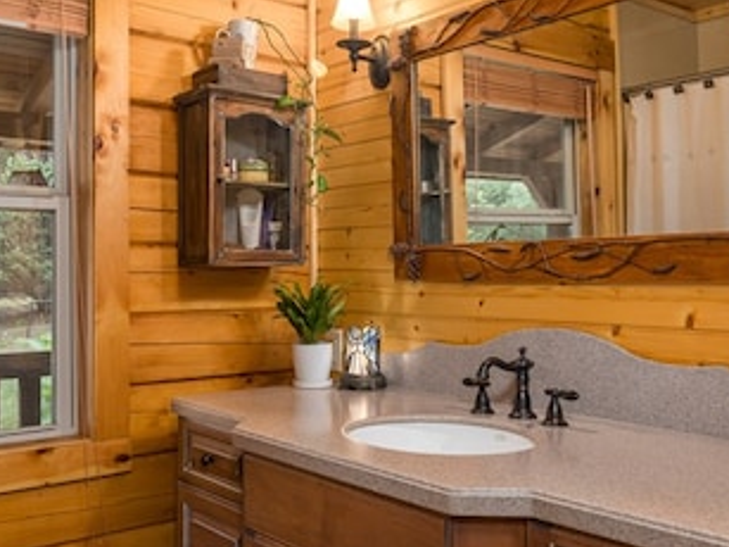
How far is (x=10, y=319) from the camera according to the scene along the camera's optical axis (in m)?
2.32

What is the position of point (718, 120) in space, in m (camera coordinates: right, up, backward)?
(0.72, 0.31, -1.66)

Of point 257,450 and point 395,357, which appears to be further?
point 395,357

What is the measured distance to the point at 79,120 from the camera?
2.38 m

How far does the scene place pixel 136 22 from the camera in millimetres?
2427

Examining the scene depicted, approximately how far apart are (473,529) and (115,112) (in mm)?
1617

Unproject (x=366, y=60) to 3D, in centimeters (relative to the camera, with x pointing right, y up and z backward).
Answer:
(1, 64, -251)

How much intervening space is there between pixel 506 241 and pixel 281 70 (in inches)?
41.8

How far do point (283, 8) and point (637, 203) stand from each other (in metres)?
1.46

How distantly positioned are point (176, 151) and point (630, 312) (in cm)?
141

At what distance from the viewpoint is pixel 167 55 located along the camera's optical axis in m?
2.49

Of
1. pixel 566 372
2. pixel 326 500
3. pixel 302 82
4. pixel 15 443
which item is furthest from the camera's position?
pixel 302 82

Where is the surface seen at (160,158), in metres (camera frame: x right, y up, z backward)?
(-0.60, 0.34, -2.48)

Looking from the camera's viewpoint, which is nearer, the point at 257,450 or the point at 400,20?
the point at 257,450

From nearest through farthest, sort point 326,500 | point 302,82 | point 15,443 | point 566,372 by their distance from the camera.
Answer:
1. point 326,500
2. point 566,372
3. point 15,443
4. point 302,82

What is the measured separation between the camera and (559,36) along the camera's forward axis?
198 cm

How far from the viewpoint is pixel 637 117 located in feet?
5.89

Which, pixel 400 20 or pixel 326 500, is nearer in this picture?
pixel 326 500

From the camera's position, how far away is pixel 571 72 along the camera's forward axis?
6.36ft

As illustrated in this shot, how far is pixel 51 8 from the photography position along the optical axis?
7.53 ft

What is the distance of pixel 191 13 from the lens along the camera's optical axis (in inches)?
99.9

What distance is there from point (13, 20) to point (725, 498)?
2.05 metres

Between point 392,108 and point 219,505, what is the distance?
121 cm
